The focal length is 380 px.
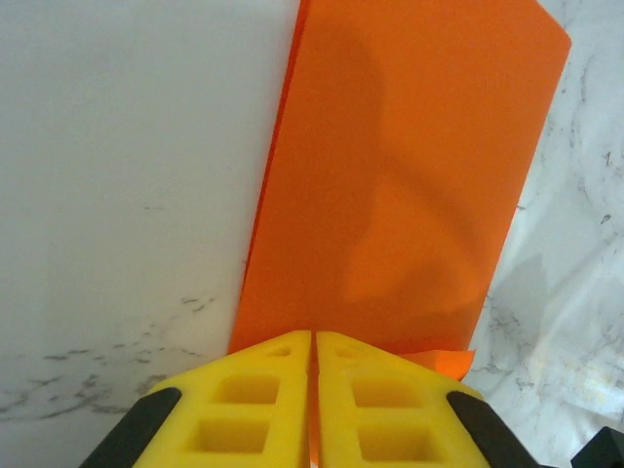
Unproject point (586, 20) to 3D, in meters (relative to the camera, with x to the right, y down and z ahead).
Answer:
(0.107, -0.082, 0.147)

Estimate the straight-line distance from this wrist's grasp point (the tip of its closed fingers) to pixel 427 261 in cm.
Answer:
4.5

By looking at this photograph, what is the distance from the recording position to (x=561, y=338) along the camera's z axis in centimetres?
22.7

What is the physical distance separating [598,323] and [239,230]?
0.307 meters

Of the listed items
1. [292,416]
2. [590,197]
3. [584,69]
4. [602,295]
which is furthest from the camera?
[602,295]

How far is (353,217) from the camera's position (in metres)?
0.092

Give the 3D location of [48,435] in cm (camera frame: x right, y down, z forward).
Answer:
(-4.4, 3.4, 6.3)

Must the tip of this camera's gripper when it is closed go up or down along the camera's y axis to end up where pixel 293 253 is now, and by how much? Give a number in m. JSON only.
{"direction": "up", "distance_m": 0.025}

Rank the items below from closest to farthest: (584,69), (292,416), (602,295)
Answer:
(292,416) → (584,69) → (602,295)

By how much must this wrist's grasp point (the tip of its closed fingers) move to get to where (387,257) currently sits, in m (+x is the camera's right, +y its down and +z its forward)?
(0.020, -0.023, 0.008)

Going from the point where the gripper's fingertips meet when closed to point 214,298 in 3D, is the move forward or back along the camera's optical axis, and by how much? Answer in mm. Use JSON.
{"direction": "back", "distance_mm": 19}

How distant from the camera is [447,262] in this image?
12.2 centimetres

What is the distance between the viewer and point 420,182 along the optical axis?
10.4 centimetres

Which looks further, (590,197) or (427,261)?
(590,197)

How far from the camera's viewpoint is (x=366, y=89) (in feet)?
0.279

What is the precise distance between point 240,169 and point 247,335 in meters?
0.036

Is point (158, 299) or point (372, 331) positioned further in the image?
point (372, 331)

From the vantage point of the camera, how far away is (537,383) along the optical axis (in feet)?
0.720

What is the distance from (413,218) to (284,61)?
55mm

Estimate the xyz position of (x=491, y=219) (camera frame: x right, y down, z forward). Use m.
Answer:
(0.064, -0.004, 0.133)

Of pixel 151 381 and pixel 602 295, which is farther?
pixel 602 295

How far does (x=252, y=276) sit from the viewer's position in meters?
0.080

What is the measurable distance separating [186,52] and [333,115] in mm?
32

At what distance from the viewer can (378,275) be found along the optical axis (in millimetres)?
103

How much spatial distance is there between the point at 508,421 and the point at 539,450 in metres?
0.088

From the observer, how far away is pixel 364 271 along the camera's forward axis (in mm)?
99

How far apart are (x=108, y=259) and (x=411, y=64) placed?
0.079 metres
